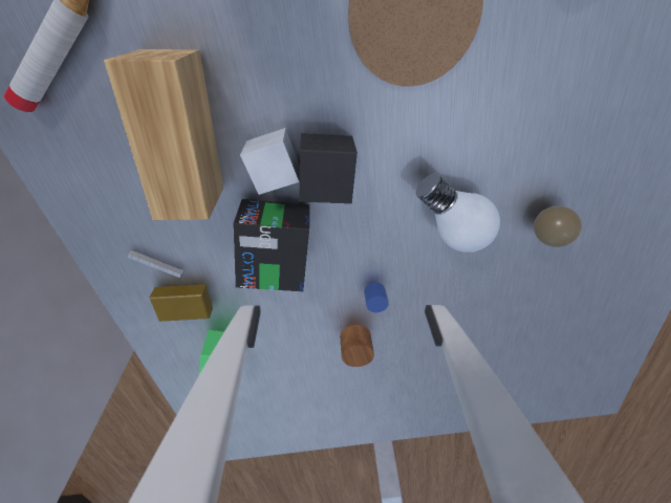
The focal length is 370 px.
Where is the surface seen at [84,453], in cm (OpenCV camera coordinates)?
(-147.0, 118.1, 217.1)

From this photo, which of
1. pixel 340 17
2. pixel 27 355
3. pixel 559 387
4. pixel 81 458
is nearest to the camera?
pixel 340 17

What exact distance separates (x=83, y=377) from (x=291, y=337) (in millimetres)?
496

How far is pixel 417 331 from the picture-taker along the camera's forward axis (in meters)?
0.456

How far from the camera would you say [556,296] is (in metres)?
0.434

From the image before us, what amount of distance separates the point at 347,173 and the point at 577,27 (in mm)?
203

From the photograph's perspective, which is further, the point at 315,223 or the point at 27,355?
the point at 27,355

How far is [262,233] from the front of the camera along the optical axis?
0.312m

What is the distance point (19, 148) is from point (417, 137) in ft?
1.095

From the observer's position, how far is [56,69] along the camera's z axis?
26.7 cm

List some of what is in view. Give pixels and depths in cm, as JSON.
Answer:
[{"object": "cube", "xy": [271, 161], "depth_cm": 28.9}, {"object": "marker", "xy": [46, 53], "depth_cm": 25.5}, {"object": "box", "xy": [271, 245], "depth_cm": 32.0}, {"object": "coaster", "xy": [412, 37], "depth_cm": 27.3}, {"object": "bulb", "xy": [460, 215], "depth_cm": 31.4}, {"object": "block", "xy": [327, 168], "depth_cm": 28.6}]

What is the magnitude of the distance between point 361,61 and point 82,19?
0.194m

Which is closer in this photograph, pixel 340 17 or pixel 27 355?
pixel 340 17

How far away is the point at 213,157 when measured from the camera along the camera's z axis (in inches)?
11.99

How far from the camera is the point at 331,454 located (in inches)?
91.30

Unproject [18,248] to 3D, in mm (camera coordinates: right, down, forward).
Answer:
(-504, -4, 590)

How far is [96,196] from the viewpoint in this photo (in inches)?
13.20

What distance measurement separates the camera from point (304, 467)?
7.865ft
